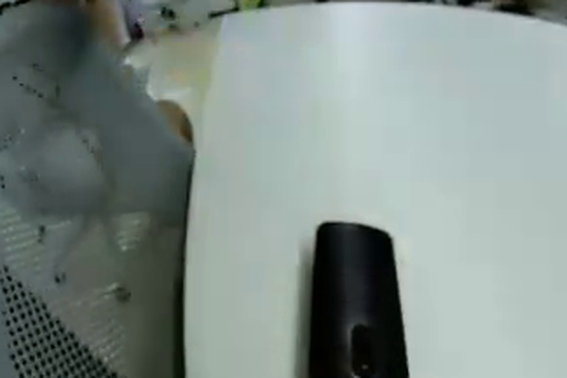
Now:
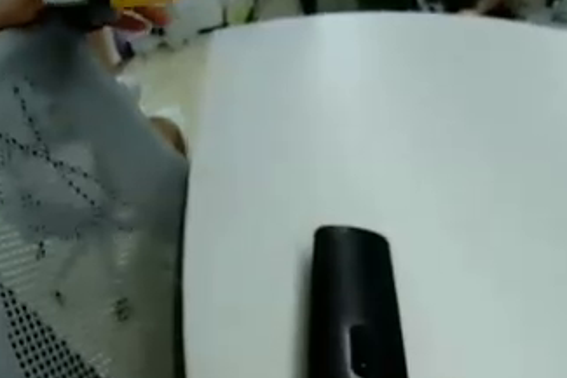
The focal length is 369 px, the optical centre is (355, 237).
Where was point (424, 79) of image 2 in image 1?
[436, 73]
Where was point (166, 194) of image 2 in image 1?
[170, 181]
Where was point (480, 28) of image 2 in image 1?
[493, 23]
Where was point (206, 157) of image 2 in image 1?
[212, 145]
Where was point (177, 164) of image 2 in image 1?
[181, 151]
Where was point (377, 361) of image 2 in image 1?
[379, 363]
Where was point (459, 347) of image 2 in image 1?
[462, 351]
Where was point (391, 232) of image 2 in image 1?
[395, 230]
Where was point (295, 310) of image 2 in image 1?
[298, 307]
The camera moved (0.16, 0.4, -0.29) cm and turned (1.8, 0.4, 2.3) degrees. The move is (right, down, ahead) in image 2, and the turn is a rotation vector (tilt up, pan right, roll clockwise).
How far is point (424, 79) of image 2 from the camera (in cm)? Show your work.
Same point in image 1: (436, 73)
Lens distortion: too large to triangulate
Depth by eye ≈ 35.6 cm
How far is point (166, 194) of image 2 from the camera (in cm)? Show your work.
Same point in image 1: (170, 181)
Lens distortion: too large to triangulate
Depth by eye ≈ 20.7 cm
